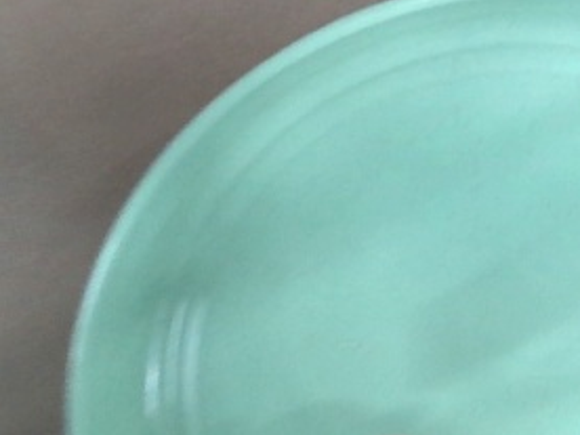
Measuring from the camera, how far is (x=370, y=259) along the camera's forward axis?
189mm

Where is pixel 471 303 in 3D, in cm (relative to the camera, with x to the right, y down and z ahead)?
(4.3, 2.1, 18.9)

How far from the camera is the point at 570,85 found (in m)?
0.170

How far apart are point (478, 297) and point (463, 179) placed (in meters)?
0.029

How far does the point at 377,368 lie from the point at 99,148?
8.2 centimetres

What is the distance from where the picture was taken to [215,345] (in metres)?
0.197

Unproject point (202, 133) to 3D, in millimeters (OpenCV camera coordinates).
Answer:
(-16, -16, 162)

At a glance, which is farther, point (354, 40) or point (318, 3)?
point (318, 3)

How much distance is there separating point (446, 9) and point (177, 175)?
62 millimetres

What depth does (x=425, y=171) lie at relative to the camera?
0.595 ft

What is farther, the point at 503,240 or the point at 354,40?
the point at 503,240

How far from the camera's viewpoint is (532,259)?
185 mm

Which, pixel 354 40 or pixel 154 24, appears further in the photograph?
pixel 154 24

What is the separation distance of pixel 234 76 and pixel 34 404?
9.6cm

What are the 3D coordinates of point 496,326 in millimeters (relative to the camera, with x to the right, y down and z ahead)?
(50, 26, 190)

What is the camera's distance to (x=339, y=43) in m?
0.155

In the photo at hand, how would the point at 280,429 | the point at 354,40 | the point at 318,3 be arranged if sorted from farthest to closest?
1. the point at 280,429
2. the point at 318,3
3. the point at 354,40

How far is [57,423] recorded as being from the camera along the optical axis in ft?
0.703

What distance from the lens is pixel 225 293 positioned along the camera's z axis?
7.61 inches

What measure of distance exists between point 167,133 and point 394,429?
0.089m

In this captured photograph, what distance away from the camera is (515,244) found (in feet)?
0.604

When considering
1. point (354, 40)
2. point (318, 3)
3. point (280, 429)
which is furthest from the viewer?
point (280, 429)

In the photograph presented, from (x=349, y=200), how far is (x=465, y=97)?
3.5cm
